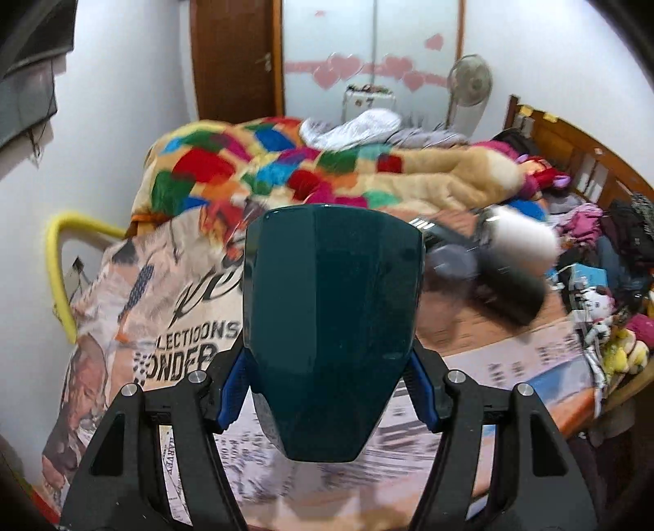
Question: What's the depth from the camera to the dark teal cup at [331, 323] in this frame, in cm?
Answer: Approximately 7.6 cm.

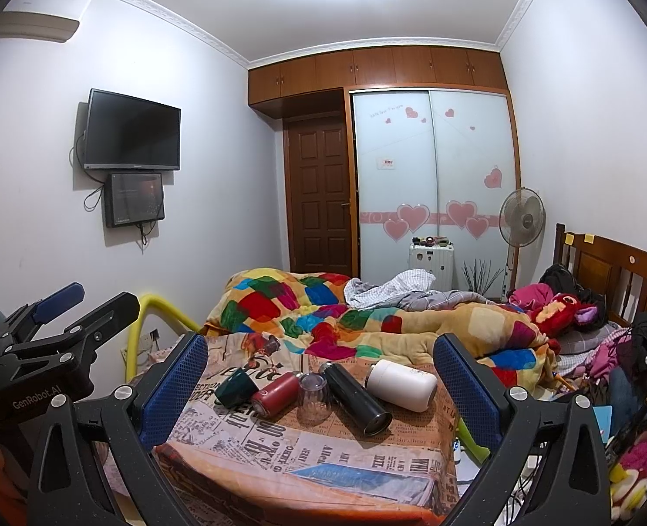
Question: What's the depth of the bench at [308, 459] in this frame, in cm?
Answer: Approximately 37.8 cm.

